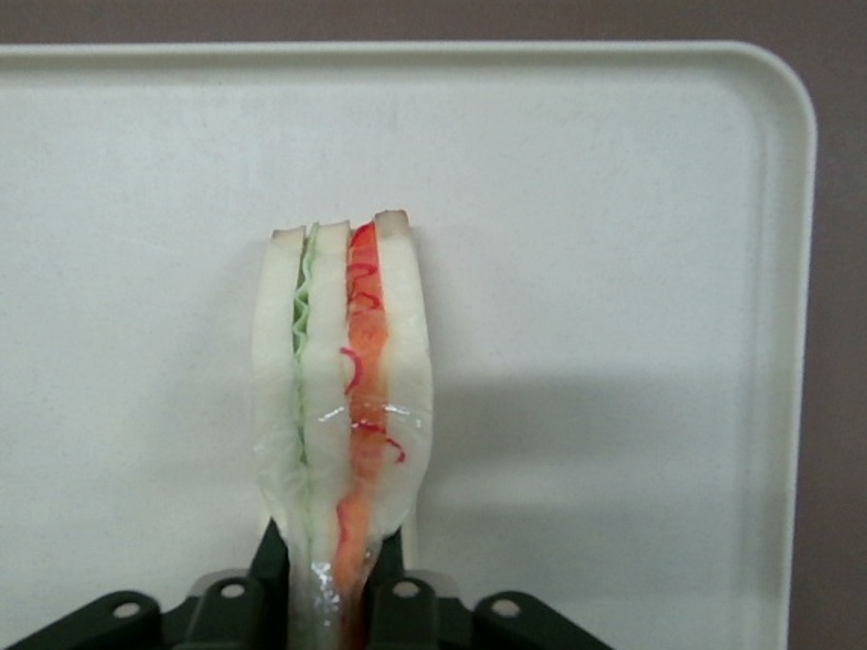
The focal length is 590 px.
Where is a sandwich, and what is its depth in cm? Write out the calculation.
Location: (342, 381)
Opposite edges: (257, 464), (429, 459)
Size in pixels = √((429 − 257)² + (464 − 459)²) = 172 px
True size ≈ 4.0 cm
Distance = focal length × true size / size in pixels = 590 × 4.0 / 172 = 13.7 cm
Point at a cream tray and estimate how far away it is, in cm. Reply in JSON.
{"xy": [622, 285], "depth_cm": 21.3}
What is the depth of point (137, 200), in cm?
20.4
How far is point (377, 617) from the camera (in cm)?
10.8
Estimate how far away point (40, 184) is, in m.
0.203
